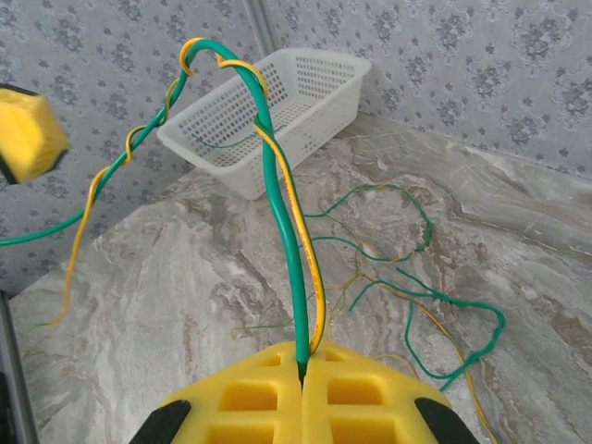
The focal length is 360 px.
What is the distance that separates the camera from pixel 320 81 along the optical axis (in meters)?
0.74

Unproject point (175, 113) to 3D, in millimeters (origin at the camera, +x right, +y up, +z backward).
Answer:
(-252, 225, -743)

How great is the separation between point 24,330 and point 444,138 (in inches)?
29.29

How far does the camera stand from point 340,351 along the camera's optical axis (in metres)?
0.08

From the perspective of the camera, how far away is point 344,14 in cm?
61.6

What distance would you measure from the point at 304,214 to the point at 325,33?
36.5 cm

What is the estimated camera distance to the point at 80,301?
0.57m

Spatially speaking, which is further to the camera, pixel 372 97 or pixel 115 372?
pixel 372 97

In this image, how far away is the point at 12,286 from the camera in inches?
26.69

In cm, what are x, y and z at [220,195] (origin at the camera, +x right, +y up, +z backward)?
(-14.0, 4.9, -66.0)

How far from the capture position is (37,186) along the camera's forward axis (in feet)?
2.09

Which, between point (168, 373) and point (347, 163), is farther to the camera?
point (347, 163)

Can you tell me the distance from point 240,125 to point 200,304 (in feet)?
1.37

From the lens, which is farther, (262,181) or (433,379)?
(262,181)

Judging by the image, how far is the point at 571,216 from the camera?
438 millimetres

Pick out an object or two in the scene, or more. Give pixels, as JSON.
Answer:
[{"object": "yellow strand", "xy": [308, 252]}]

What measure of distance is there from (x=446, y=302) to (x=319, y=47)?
55.3cm

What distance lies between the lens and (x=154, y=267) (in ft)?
1.90
